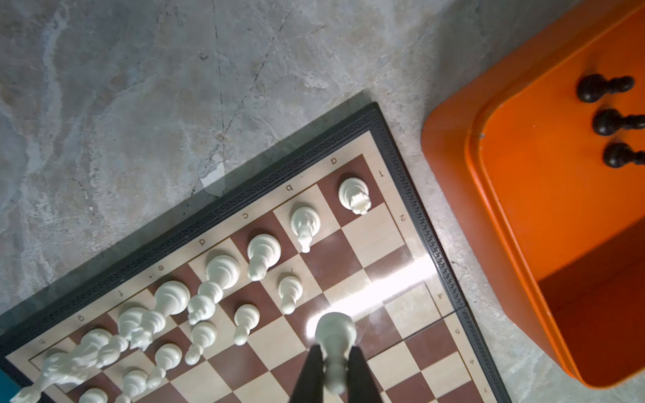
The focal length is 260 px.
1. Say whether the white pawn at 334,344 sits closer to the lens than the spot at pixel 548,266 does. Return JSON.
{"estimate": true}
